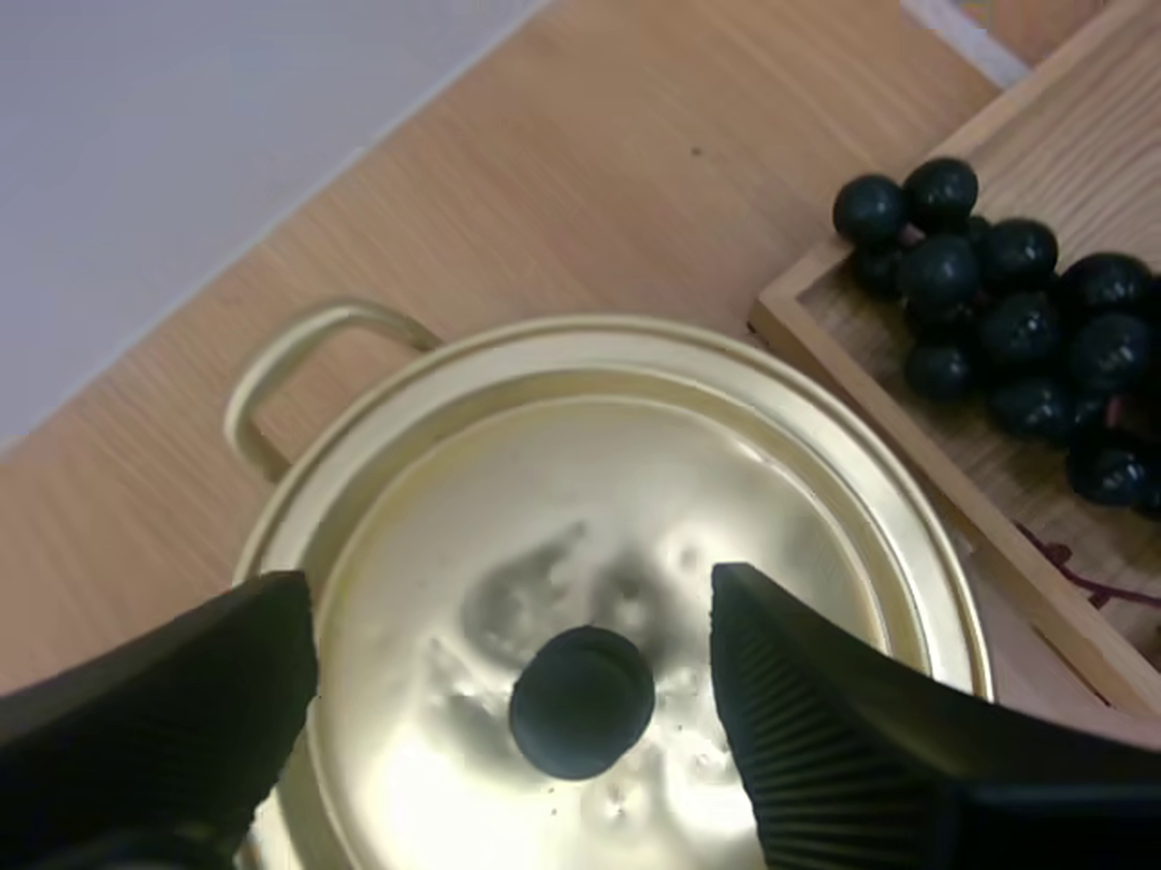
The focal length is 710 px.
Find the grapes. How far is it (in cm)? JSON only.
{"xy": [998, 327], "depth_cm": 18.6}
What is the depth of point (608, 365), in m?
0.167
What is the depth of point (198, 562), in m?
0.247
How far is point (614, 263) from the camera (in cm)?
25.1
